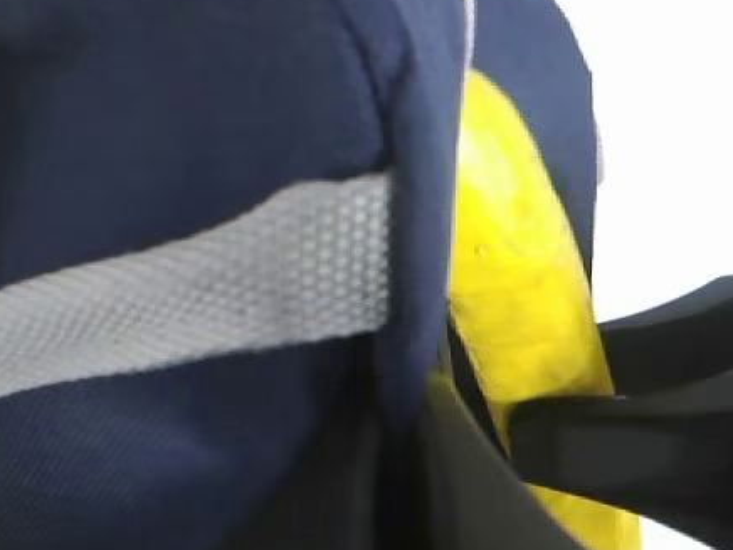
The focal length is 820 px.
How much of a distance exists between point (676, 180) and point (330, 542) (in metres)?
0.509

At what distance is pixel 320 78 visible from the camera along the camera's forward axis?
0.098m

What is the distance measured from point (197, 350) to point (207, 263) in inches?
0.50

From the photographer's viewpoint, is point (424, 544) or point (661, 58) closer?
point (424, 544)

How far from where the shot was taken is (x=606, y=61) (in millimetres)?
471

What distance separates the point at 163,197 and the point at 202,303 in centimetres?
1.5

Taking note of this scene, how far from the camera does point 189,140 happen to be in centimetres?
10.6

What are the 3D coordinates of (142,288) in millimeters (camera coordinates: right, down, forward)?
(-28, 2, 106)

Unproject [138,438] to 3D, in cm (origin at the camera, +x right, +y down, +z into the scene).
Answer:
(-3.2, 2.3, 11.8)

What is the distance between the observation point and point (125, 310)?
0.350ft

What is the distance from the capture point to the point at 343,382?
0.111m

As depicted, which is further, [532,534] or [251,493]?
[251,493]

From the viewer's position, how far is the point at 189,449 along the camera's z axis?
11.9 centimetres

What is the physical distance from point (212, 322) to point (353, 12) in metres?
0.042

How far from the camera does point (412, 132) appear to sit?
9.8 centimetres

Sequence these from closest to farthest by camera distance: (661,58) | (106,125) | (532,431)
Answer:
(106,125), (532,431), (661,58)

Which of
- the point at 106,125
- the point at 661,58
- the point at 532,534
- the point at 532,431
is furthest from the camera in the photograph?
the point at 661,58

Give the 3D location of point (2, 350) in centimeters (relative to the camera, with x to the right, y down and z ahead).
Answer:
(-4.8, 1.0, 11.1)

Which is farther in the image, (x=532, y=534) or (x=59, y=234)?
(x=59, y=234)

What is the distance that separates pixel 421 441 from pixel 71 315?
4.8 centimetres

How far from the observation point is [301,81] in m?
0.099

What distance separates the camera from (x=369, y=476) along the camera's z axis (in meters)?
0.090
